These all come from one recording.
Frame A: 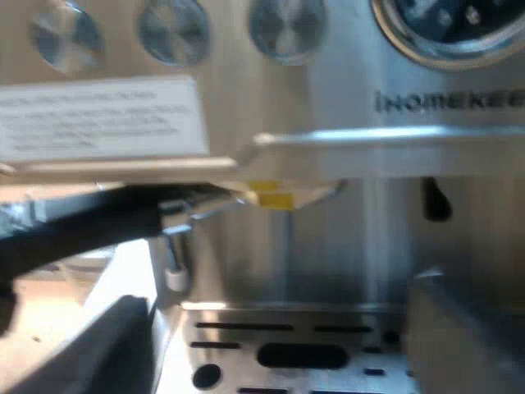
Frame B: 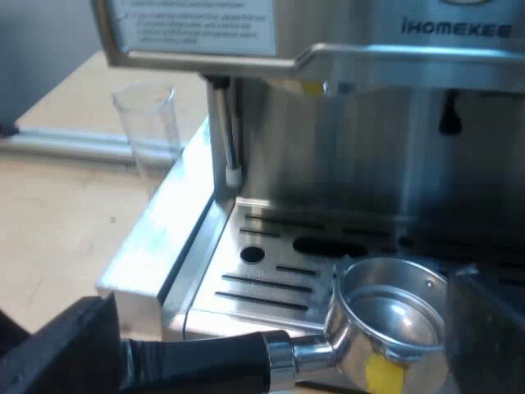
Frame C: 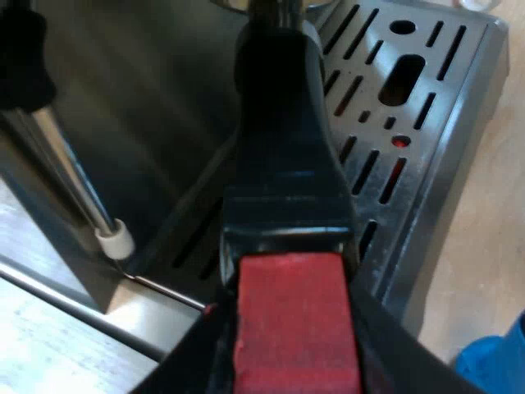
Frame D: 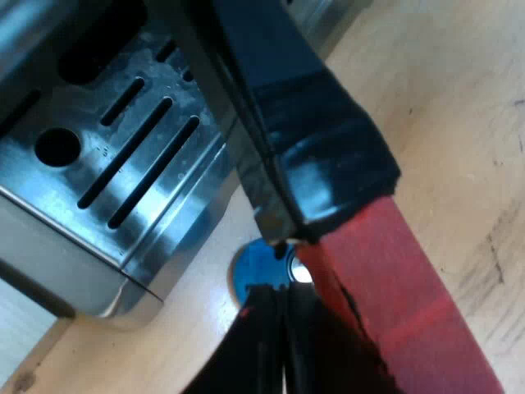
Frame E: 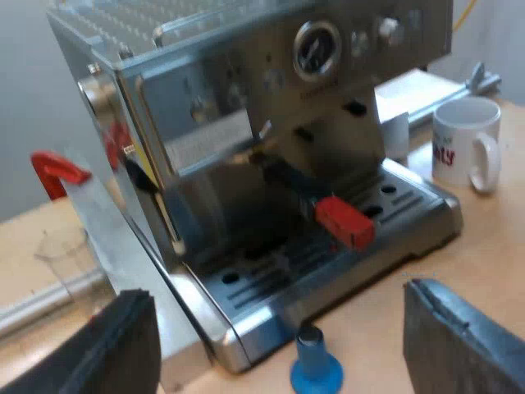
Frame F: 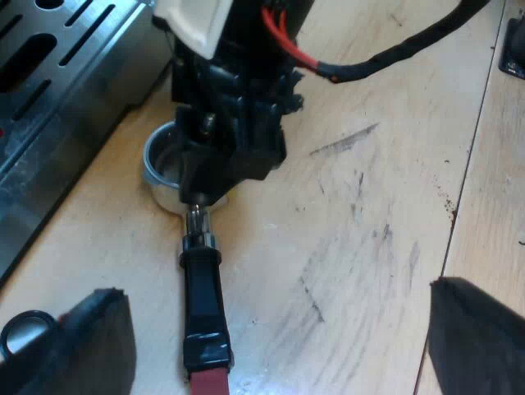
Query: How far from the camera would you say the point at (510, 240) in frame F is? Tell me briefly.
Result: I'd say 36.3cm.
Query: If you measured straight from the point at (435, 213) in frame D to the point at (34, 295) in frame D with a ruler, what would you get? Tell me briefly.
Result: Approximately 23.8cm.
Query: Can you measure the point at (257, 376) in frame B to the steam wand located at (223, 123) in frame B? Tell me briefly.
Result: Roughly 21.1cm in a straight line.
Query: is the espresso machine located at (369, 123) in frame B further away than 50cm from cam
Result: No
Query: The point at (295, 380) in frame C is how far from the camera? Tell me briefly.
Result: That's 7.8cm.
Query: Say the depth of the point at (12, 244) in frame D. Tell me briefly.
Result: Roughly 21.0cm.
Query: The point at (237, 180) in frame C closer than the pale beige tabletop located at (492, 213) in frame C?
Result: Yes
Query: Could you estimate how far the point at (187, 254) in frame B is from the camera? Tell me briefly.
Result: Somewhere near 39.6cm.
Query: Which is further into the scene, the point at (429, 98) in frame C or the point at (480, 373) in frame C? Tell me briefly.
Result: The farther one is the point at (429, 98) in frame C.
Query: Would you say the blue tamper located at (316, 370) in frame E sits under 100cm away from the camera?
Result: Yes
